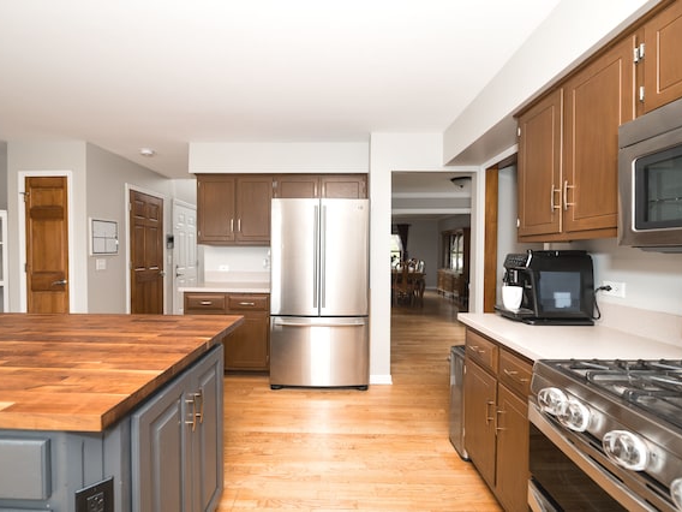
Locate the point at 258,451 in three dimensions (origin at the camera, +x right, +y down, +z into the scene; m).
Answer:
(-0.53, 1.26, 2.33)

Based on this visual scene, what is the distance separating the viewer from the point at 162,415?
1.12 metres

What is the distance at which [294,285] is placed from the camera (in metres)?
3.32

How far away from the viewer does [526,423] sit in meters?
1.50

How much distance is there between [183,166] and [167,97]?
7.80ft

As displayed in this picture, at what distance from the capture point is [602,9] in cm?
148

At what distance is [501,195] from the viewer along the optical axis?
11.7 ft

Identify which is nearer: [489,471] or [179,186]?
[489,471]

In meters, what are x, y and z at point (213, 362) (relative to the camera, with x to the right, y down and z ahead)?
(-0.57, 0.47, 1.61)

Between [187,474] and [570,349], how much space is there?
5.09ft

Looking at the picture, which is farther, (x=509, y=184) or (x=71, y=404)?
(x=509, y=184)

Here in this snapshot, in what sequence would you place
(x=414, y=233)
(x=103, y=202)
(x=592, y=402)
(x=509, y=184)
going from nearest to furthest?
(x=592, y=402) < (x=509, y=184) < (x=103, y=202) < (x=414, y=233)

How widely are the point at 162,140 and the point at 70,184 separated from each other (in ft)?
3.83

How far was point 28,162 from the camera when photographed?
3.91 m

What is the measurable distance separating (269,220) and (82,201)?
2.07 m

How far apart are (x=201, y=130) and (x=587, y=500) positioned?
12.3 ft

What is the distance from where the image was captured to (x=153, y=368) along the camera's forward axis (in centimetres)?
111

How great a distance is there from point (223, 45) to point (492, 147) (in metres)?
2.09

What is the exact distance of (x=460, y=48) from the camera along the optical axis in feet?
6.93

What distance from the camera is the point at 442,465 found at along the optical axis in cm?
223

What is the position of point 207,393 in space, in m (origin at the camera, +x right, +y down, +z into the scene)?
(-0.57, 0.58, 1.53)

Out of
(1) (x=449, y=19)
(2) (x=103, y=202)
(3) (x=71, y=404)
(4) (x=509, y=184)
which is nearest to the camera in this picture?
(3) (x=71, y=404)

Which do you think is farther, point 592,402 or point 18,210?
point 18,210
